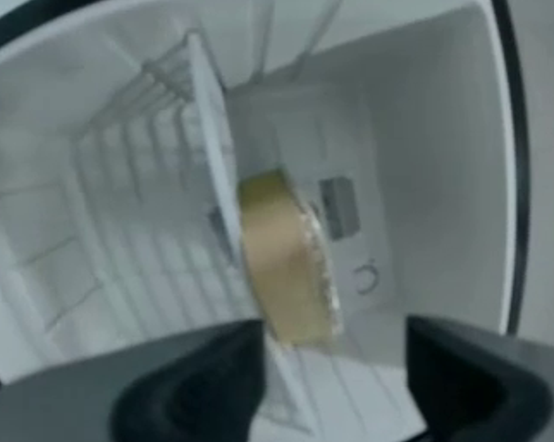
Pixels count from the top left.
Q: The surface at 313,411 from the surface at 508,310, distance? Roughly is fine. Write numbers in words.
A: nine inches
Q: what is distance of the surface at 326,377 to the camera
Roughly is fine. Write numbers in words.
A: eleven inches
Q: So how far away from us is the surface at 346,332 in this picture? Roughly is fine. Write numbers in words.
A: fourteen inches
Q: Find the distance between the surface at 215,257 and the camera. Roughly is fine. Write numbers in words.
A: thirteen inches
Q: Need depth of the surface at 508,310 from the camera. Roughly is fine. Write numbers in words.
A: seven inches
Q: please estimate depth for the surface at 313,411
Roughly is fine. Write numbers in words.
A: ten inches
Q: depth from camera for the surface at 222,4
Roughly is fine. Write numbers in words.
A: four inches
